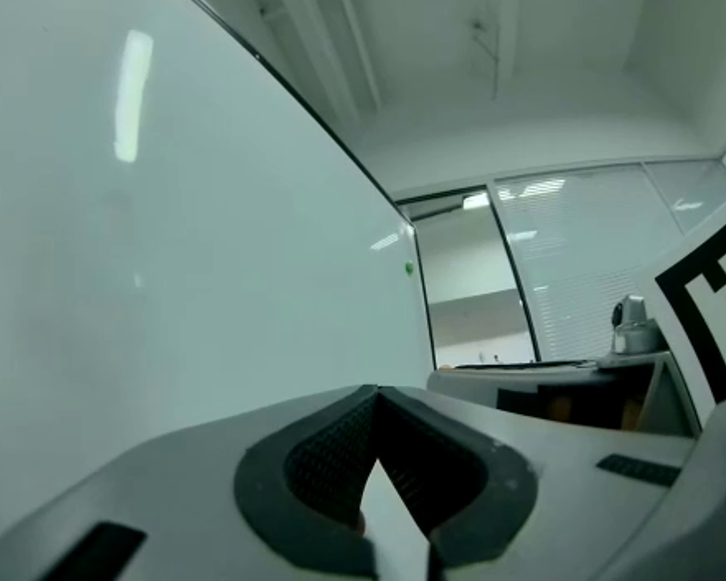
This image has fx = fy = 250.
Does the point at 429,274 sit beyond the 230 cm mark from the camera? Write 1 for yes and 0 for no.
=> 1
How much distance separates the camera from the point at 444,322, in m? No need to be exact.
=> That's 3.16 m.
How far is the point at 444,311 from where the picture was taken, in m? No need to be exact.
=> Looks like 3.18 m.
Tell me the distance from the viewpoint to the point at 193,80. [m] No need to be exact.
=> Looks like 0.16 m.
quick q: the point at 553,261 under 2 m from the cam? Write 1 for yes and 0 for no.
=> 1
